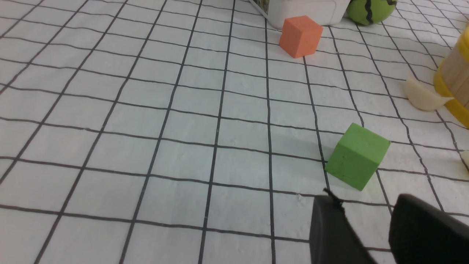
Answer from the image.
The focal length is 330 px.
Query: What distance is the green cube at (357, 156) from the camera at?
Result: 10.5 in
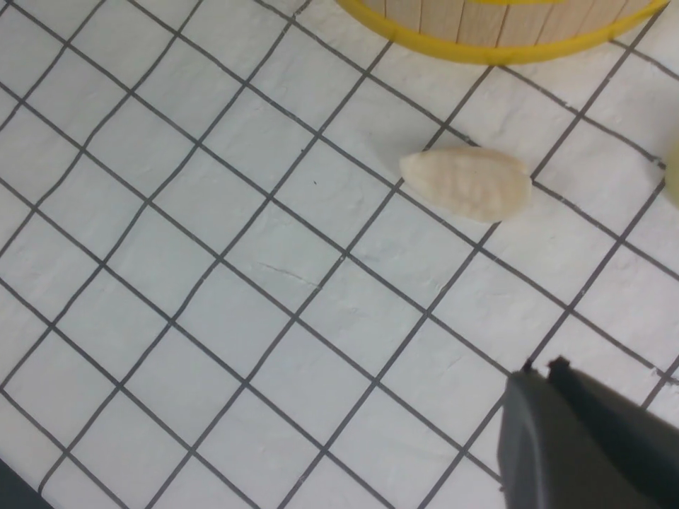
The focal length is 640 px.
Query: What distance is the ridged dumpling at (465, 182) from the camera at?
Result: 11.5 in
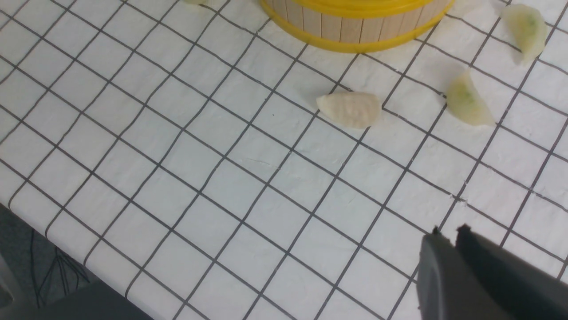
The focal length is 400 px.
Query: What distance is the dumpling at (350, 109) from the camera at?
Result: 14.1 in
